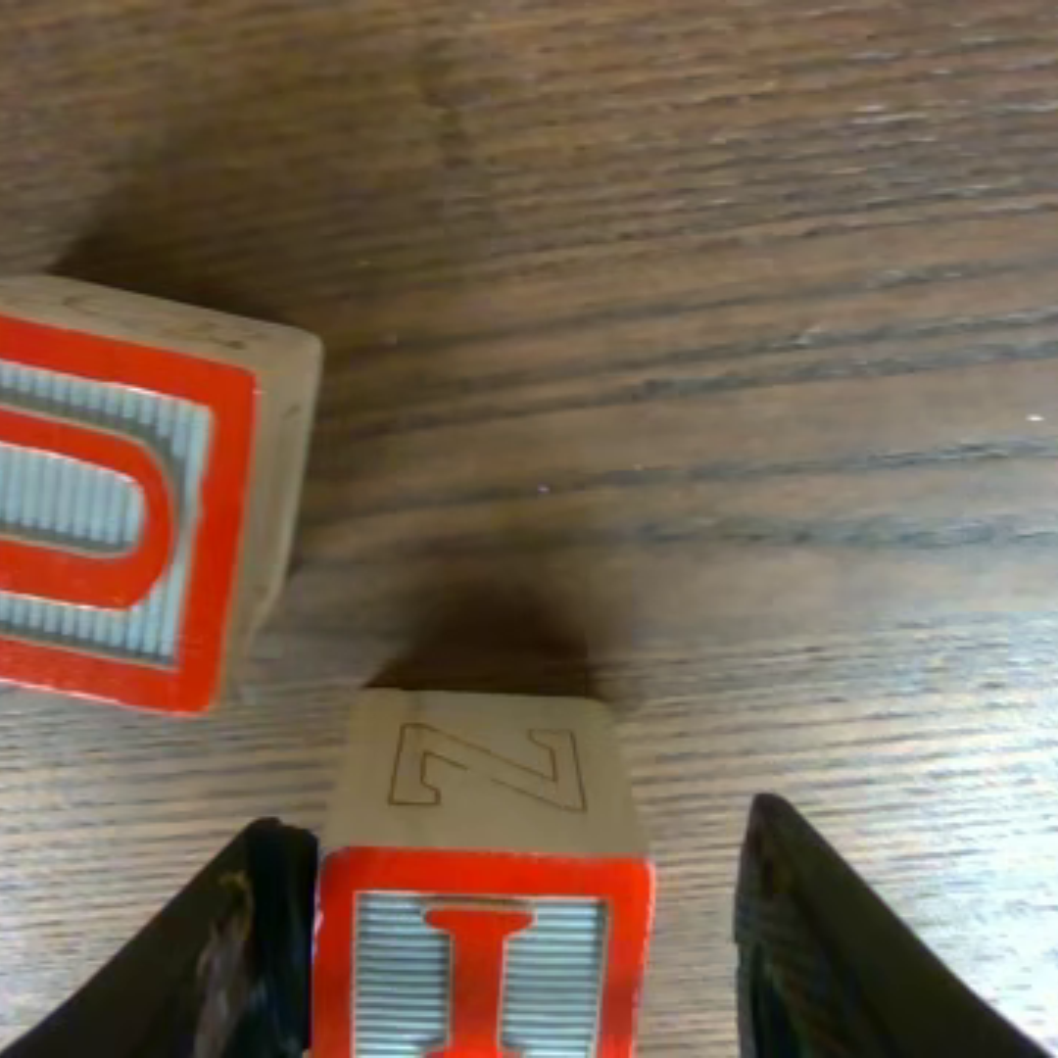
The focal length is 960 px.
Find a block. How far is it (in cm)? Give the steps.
Position in the image: (486, 871)
Opposite edges: (318, 874), (650, 874)
Size in the image = 650 - 318 = 332 px
Actual size ≈ 2.9 cm
Depth = focal length × actual size / size in the image = 960 × 2.9 / 332 = 8.4 cm
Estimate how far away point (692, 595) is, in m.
0.108
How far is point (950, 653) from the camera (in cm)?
11.1
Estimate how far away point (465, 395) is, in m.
0.102
